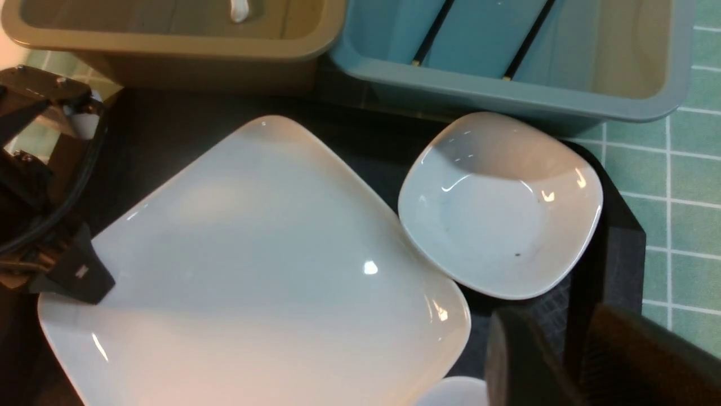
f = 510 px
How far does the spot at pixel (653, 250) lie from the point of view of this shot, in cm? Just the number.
37.6
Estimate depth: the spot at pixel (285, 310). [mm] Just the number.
364
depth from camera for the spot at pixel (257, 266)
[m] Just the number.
0.376
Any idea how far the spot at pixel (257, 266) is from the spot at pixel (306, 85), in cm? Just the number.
14.1
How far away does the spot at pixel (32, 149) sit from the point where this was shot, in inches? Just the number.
17.2
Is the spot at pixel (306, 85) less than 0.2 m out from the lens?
No.
